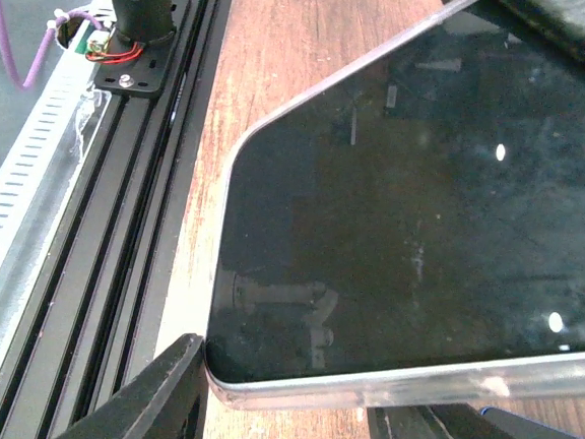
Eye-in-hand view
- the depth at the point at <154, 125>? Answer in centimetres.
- 40.6 centimetres
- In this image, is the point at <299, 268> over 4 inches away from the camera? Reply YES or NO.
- NO
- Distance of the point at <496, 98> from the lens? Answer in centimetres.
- 6.5 centimetres
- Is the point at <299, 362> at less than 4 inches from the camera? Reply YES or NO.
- YES
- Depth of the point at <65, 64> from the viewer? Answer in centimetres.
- 43.1 centimetres
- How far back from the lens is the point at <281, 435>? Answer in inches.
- 11.0 inches
